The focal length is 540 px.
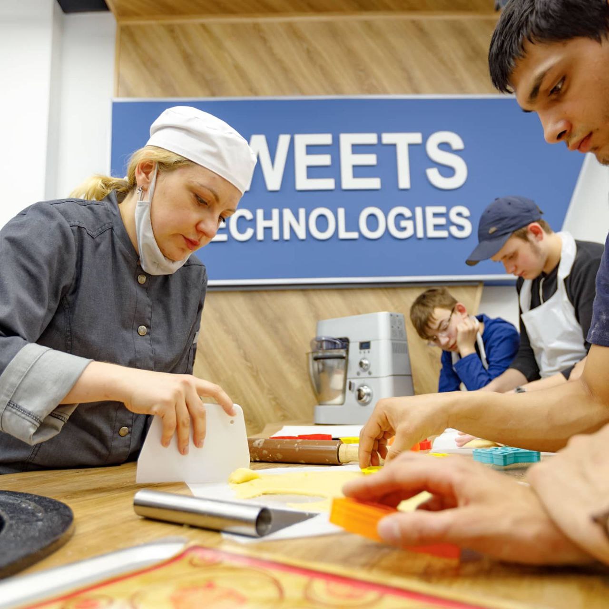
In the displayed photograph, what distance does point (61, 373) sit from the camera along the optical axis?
0.71 metres

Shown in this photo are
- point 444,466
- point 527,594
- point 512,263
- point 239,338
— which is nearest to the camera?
point 527,594

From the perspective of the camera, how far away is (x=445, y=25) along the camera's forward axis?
8.62 ft

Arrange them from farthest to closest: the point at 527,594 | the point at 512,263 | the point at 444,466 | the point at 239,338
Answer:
the point at 239,338 → the point at 512,263 → the point at 444,466 → the point at 527,594

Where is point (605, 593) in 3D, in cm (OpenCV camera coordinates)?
(19, 18, 35)

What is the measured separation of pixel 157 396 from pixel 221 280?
5.65 feet

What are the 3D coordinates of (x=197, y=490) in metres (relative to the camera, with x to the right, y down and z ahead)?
(-0.14, 0.25, 0.72)

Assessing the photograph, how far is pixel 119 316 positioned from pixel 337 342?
3.96 feet

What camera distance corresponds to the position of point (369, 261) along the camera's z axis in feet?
8.06

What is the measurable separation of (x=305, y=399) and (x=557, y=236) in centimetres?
121

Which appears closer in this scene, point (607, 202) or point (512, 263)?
point (512, 263)

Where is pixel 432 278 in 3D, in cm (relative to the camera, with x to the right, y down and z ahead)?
(57, -12, 244)

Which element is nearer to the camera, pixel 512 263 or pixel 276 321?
pixel 512 263

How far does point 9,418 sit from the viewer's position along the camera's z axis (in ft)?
2.31

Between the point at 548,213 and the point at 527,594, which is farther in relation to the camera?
the point at 548,213

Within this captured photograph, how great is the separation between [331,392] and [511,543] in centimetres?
177

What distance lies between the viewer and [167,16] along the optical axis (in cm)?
257

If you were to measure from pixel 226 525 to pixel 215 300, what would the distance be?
6.60 feet

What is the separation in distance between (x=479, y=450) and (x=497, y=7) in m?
2.36

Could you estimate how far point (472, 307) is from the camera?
2445 mm

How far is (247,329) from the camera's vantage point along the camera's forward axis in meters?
2.43

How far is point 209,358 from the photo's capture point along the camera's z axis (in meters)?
2.41

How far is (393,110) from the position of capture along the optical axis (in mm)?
2551
